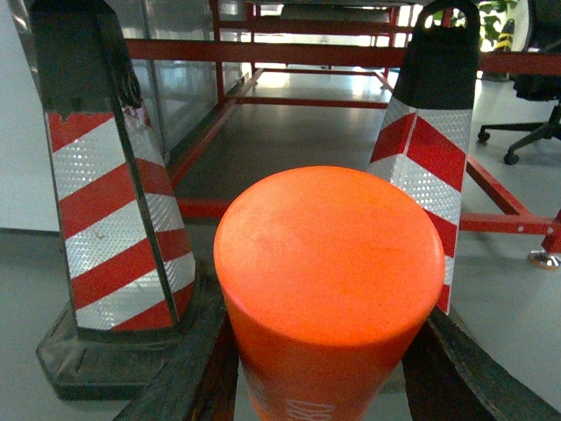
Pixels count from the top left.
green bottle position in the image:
can't see any green bottle
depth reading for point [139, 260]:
62.1 centimeters
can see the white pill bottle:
no
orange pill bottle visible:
yes
